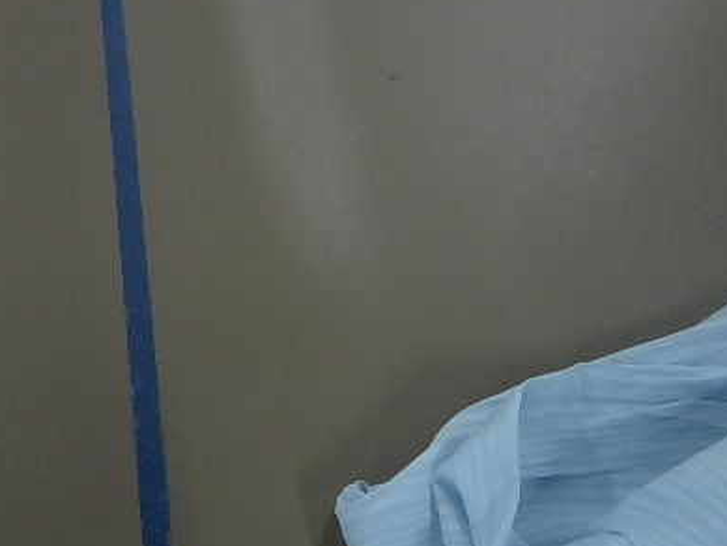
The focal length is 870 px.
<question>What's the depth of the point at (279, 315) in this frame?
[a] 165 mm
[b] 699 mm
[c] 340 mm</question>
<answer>c</answer>
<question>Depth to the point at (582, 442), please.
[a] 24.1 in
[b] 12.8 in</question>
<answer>b</answer>
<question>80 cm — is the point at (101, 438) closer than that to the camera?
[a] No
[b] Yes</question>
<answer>b</answer>
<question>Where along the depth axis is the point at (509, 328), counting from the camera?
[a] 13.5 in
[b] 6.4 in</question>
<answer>a</answer>
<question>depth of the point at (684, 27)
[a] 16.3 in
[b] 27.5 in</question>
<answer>a</answer>
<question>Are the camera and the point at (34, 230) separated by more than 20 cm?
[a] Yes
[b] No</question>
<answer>a</answer>
